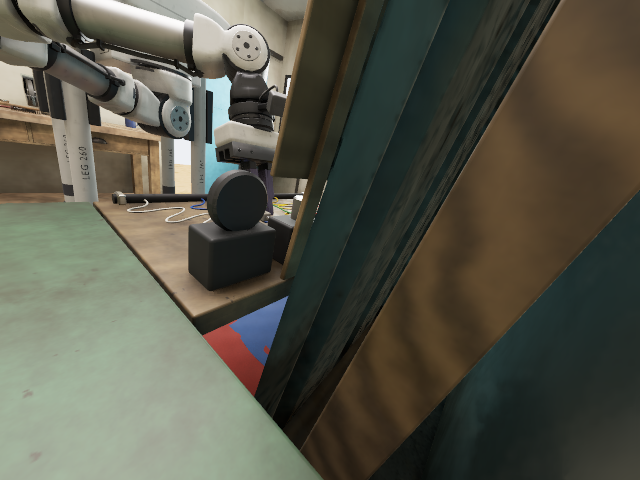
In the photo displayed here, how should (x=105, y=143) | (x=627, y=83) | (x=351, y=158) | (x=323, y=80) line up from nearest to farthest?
(x=627, y=83) < (x=351, y=158) < (x=323, y=80) < (x=105, y=143)

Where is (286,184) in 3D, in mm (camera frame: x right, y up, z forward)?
(-505, 836, 3564)

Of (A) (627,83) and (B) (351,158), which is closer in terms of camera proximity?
(A) (627,83)

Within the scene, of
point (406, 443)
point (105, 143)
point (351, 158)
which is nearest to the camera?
point (351, 158)

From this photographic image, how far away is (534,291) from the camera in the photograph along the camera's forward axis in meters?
0.10

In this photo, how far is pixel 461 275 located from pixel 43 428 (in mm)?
222

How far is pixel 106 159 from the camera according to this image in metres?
2.24

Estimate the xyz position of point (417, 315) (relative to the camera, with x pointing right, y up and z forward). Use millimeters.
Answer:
(52, -40, 126)

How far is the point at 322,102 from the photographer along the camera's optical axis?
212 millimetres

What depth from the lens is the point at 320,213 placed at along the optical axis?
0.442ft

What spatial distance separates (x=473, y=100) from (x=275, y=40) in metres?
3.74

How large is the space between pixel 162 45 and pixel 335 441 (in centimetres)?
48.7

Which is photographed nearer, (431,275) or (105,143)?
(431,275)

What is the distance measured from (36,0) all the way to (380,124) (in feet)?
1.39

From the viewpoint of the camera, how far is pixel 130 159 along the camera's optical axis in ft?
7.80

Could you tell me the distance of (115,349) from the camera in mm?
168

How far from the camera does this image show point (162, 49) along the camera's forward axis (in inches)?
12.52

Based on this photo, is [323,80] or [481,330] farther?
[323,80]

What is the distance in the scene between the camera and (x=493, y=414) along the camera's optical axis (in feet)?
1.46

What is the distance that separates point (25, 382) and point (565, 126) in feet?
0.95

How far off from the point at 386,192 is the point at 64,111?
32.14 inches

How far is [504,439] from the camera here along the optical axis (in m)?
0.35

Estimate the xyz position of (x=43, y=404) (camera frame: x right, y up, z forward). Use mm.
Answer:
(-152, -90, 130)
